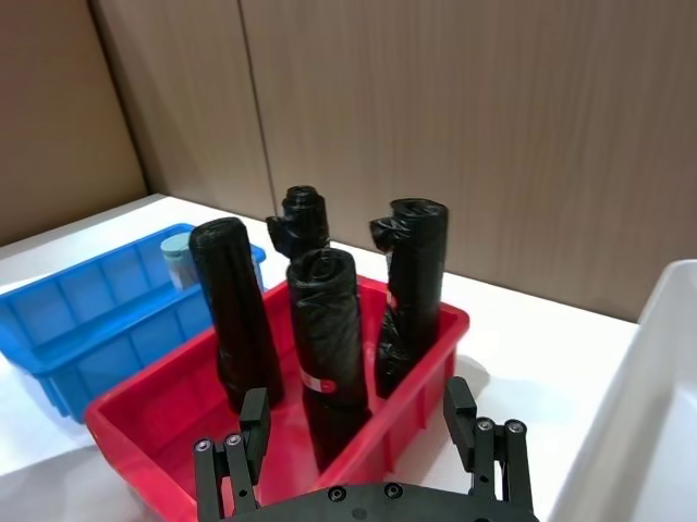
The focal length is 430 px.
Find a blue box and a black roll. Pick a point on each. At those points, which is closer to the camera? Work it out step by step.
Blue box: at (88, 325), depth ≈ 49.6 cm
Black roll: at (219, 244), depth ≈ 29.5 cm
Compare the depths: 29.5 < 49.6
Closer to the camera: black roll
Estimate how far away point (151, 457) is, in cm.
32.6
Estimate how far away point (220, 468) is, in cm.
13.3
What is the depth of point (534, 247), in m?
0.467
